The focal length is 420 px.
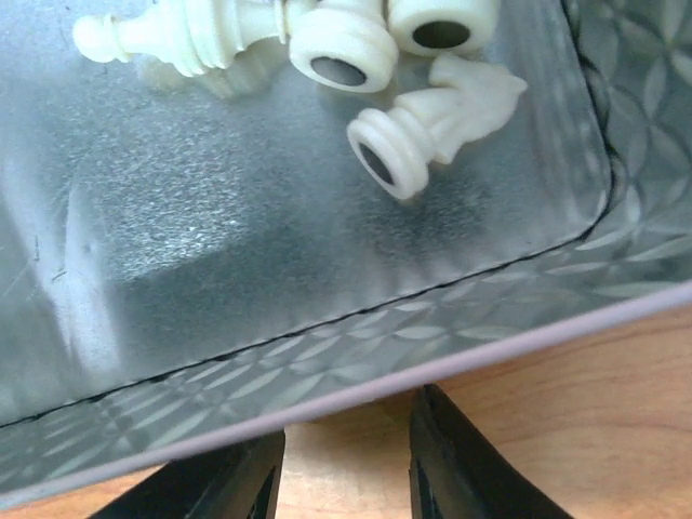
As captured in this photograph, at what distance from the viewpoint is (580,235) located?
0.081 m

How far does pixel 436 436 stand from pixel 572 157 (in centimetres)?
5.7

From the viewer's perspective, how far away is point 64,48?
0.096m

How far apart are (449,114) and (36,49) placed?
0.312ft

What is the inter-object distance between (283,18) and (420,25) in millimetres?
25

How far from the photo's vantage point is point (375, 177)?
8.6 cm

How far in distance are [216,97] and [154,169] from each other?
0.071 feet

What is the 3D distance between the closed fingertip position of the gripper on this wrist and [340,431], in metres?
0.010

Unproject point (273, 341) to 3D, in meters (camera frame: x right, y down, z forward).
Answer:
(-0.016, 0.019, 0.095)

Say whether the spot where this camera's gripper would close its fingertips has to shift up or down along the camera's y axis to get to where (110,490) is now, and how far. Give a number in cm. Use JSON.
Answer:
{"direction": "down", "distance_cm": 2.8}

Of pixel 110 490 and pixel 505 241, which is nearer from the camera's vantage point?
pixel 505 241

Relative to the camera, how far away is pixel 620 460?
0.092 m

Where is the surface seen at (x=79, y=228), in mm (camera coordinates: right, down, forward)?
(-63, -7, 100)

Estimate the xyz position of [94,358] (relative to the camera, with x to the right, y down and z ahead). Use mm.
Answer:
(-61, 25, 103)

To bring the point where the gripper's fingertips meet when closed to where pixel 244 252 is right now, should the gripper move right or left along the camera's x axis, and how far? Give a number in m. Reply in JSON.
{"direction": "left", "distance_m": 0.024}

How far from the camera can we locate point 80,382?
0.340 feet

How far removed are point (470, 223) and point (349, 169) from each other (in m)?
0.027

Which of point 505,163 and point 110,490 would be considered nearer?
point 505,163

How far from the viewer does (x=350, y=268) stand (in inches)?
3.60

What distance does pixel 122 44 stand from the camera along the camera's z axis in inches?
3.17

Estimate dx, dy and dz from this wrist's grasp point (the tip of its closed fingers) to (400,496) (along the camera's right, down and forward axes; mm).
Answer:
(12, 24, 3)

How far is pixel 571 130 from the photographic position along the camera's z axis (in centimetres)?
7.8

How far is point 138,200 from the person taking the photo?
97 millimetres

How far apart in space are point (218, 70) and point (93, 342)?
0.233 ft
